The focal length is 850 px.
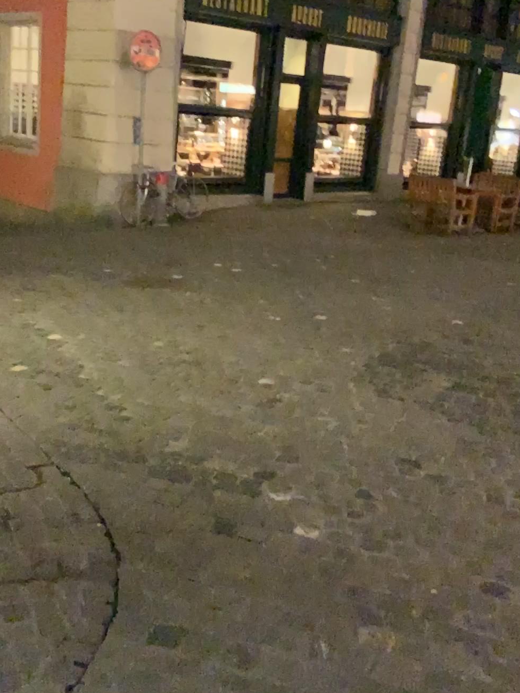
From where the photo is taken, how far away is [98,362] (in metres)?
4.82

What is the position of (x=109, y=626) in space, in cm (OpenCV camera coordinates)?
(-40, 75, 226)

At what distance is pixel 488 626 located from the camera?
2414mm

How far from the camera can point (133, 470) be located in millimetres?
3335

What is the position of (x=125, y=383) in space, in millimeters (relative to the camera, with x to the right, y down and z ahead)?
(-714, 196, 4495)

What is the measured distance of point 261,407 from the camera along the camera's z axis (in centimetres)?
425

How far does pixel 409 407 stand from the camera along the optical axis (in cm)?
439

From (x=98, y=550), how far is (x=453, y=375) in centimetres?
290

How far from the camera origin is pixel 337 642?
7.47 feet

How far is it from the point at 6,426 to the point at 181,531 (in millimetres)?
1229

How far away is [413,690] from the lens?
2.10m

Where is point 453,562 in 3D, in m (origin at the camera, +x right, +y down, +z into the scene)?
(0.62, 0.70, 2.77)

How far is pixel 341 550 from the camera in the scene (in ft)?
9.18

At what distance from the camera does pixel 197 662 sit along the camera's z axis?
2.14m
